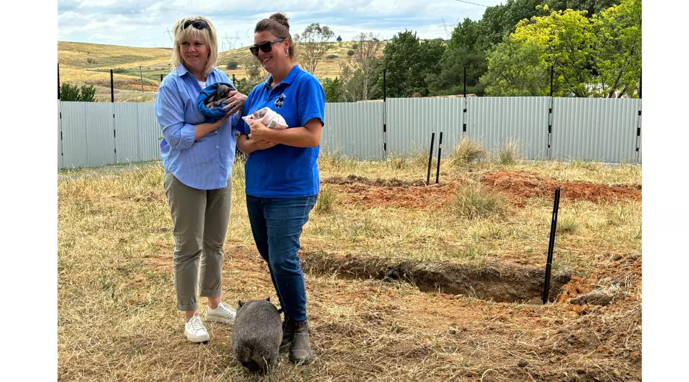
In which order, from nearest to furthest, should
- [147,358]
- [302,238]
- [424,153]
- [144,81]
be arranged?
[147,358], [302,238], [424,153], [144,81]

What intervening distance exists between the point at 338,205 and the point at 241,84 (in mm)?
12568

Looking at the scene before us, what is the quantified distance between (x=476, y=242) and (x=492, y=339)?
8.23 ft

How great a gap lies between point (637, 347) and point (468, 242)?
112 inches

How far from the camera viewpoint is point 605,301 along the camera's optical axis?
420cm

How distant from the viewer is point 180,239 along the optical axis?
3.23 metres

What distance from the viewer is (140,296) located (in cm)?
428

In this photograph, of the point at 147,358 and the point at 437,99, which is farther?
the point at 437,99

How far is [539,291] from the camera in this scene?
4.92 metres

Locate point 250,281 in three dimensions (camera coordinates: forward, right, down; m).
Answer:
(4.70, -0.74, 0.71)

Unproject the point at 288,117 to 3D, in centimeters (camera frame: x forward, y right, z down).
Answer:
(287, -27, -35)

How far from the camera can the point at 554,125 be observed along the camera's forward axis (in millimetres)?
14859

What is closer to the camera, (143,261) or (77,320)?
(77,320)

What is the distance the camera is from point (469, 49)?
34.6 meters

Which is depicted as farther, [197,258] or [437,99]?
[437,99]

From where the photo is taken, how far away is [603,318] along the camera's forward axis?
3.60 metres

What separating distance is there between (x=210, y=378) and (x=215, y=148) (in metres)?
1.18

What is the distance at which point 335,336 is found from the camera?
355 cm

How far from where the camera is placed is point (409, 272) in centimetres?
511

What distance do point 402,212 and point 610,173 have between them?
18.1 feet

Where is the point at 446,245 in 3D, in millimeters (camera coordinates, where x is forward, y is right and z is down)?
(5859, 1002, 536)

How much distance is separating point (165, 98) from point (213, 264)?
1.00m

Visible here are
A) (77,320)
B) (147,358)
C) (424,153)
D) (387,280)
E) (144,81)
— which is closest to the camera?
(147,358)
